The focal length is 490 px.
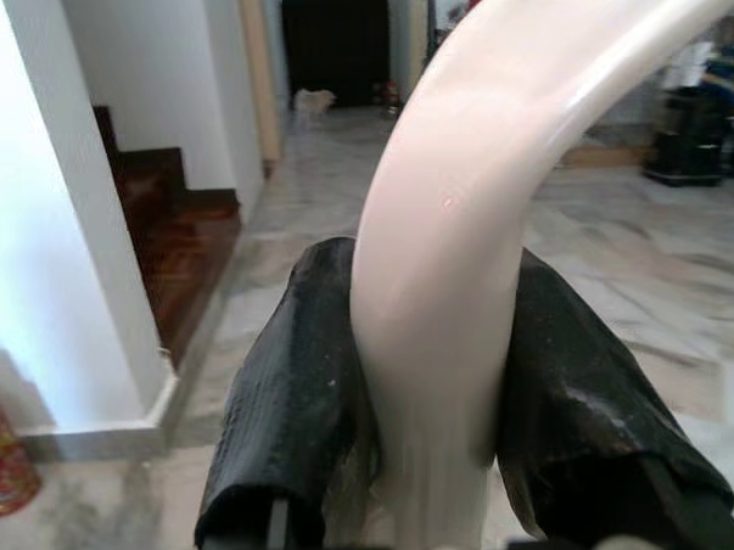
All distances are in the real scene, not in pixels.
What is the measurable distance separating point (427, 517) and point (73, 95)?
936 mm

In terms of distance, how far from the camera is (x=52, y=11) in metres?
0.752

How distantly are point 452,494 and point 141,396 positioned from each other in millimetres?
1052

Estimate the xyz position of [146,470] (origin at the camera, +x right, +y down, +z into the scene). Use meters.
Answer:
(-0.456, 0.404, 1.021)

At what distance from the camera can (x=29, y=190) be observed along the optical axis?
77.8cm

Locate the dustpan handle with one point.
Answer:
(471, 220)

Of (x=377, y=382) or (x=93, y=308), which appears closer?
(x=377, y=382)

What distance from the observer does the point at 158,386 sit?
106.9 centimetres

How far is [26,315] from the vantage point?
2.882ft

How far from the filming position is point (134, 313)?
0.969 metres

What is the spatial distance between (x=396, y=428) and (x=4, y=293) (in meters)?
1.020

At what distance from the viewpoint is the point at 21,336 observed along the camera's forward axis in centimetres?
89.8

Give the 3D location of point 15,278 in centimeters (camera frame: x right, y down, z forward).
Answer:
(-60.9, 0.5, 84.5)

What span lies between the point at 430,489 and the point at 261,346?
3.3cm

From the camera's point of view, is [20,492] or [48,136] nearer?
[48,136]

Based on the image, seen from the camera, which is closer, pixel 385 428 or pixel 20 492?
pixel 385 428

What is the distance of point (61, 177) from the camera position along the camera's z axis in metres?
0.770

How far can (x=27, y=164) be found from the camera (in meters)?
0.761
